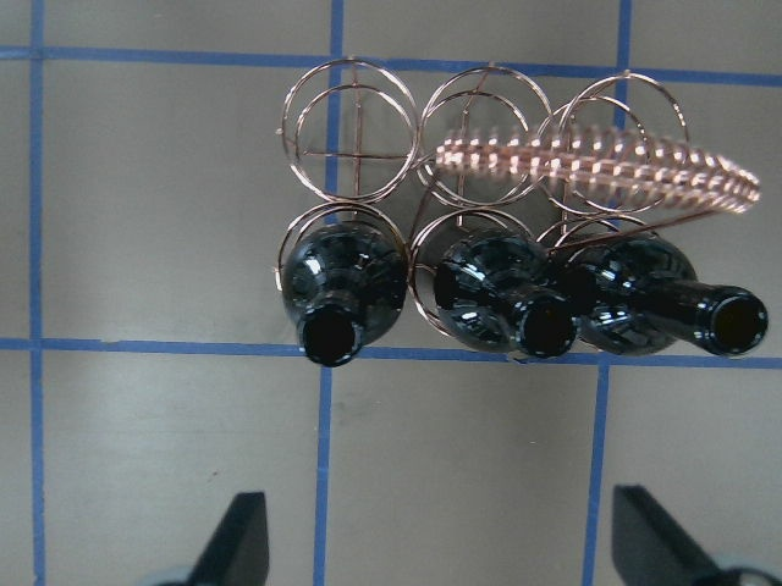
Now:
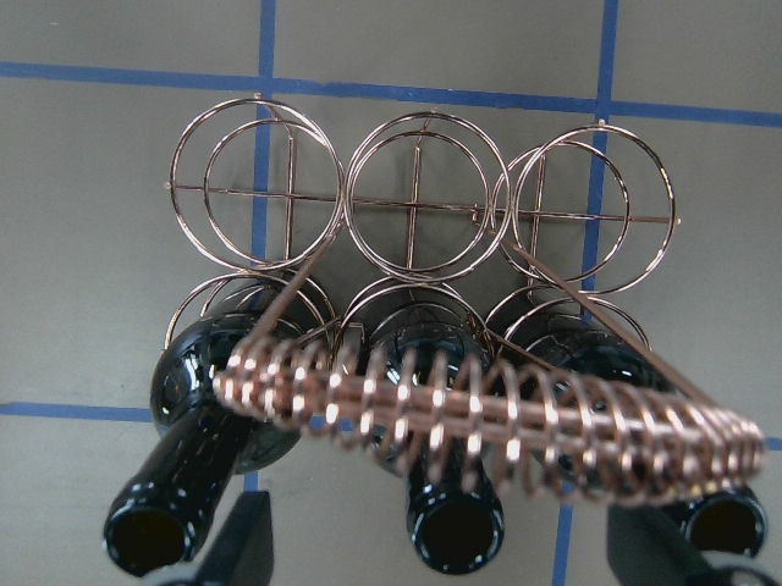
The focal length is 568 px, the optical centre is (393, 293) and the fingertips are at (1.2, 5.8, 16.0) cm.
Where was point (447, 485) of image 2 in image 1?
[535, 294]
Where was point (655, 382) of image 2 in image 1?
[681, 272]
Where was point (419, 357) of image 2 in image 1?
[491, 250]
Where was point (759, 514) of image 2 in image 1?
[762, 308]
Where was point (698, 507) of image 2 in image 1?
[715, 307]
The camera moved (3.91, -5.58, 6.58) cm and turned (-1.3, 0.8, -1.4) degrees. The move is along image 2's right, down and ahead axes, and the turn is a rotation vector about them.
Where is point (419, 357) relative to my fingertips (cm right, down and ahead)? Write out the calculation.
Same point in image 1: (491, 250)
Lens distortion: small
With the camera's turn undone = (491, 250) rotated by (1.3, -0.8, 1.4) degrees = (484, 239)
Parallax in y = 239 − 357 = -118 px
Pixels from centre = 239 − 293 = -54 px
Depth = (focal length × move down − pixels from centre × move ahead) / parallax = (568 × (-5.58) − (-54) × 6.58) / (-118) = (-3169.44 − (-355.32)) / (-118) = -2814.12 / (-118) = 23.8 cm
Right of the camera = (x − centre x) × depth / focal length = (419 − 393) × 23.8 / 568 = 1.1 cm
Down from the camera = (y − centre y) × depth / focal length = (357 − 293) × 23.8 / 568 = 2.7 cm
From the fingertips = (right, down, depth) − fingertips = (1.1, 2.7, 23.8) − (1.2, 5.8, 16.0) = (-0.1, -3.1, 7.8) cm
Would closing now pinch that exact spot? no
